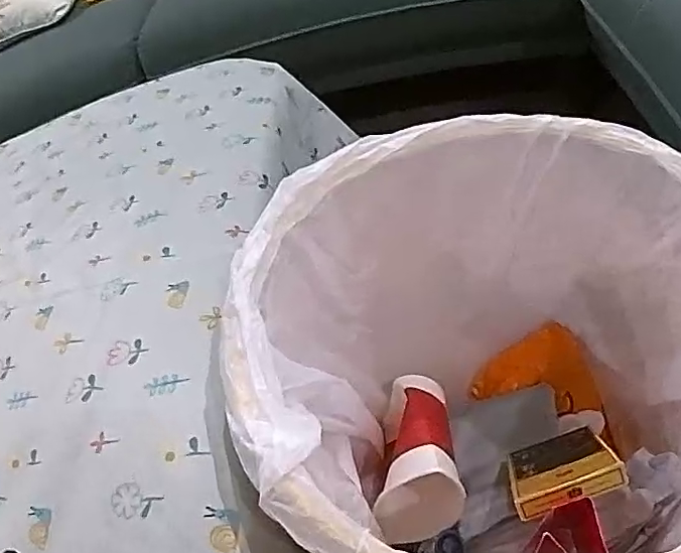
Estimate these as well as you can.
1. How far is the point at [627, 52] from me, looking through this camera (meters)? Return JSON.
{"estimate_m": 0.683}
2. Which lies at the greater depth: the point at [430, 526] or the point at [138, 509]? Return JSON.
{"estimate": "point at [430, 526]"}
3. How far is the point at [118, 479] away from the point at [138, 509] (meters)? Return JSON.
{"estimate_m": 0.020}
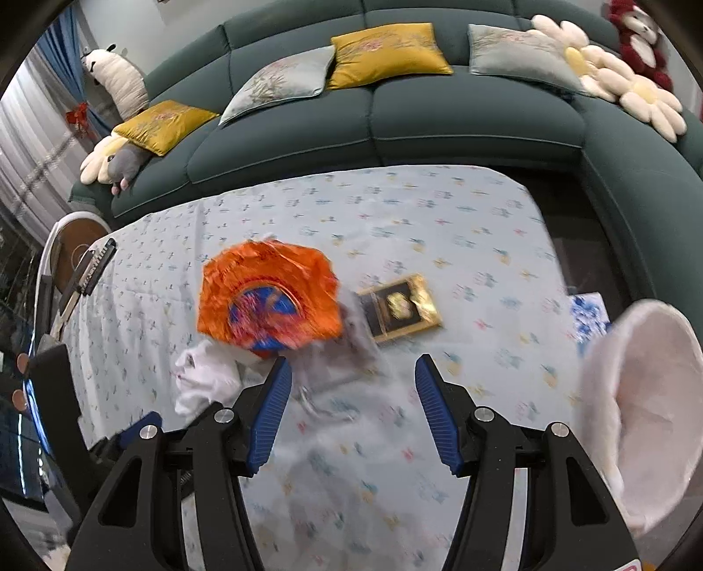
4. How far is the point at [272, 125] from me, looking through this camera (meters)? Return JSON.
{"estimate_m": 0.717}
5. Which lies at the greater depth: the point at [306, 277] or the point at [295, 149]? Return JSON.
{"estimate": "point at [295, 149]"}
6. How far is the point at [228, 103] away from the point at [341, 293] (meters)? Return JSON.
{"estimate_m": 1.401}
